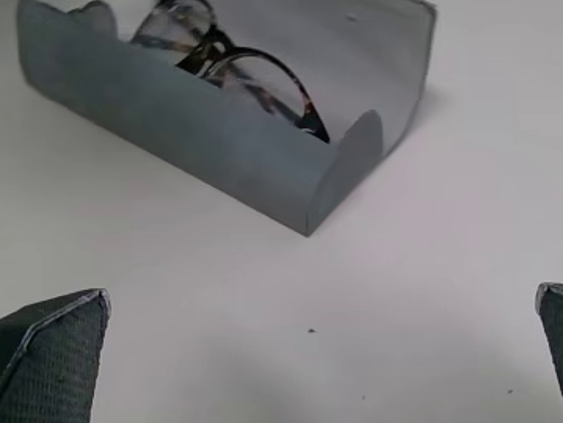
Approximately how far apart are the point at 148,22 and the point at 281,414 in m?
0.224

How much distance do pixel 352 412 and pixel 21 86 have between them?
0.726ft

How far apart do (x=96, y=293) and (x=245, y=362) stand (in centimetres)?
9.4

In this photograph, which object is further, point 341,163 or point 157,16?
point 157,16

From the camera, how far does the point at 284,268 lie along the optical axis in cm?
21.7

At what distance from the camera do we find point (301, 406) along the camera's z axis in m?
0.174

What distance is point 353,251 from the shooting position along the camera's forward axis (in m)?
0.225

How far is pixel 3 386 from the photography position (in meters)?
0.064

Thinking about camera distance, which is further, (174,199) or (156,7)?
(156,7)

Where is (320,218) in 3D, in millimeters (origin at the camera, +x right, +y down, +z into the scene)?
(15, 3, 234)

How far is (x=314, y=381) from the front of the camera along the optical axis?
18.0 centimetres

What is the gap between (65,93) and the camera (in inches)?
10.97

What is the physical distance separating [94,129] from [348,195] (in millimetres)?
116

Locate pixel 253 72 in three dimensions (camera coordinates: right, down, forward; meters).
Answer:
(-0.013, -0.064, 0.296)

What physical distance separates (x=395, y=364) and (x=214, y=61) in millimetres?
176

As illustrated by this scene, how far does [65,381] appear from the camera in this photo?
8.0cm

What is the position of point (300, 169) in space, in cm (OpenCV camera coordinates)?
(0.7, -1.5, 22.9)

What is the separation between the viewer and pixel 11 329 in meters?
0.074

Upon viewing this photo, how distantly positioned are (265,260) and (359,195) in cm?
5.3

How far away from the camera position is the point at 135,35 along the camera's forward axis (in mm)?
323
